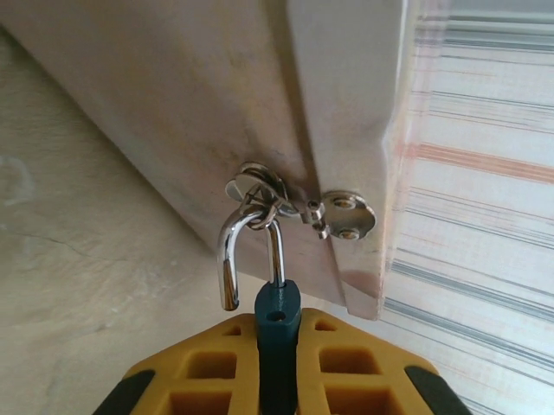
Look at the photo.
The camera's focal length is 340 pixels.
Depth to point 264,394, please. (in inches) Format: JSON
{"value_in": 3.1}

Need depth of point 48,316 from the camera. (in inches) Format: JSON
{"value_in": 4.4}

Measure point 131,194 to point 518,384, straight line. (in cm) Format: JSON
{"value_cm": 68.4}

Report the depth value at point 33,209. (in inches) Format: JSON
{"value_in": 3.8}

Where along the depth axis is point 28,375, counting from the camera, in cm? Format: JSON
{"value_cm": 11.0}

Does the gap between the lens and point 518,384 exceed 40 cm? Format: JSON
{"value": true}

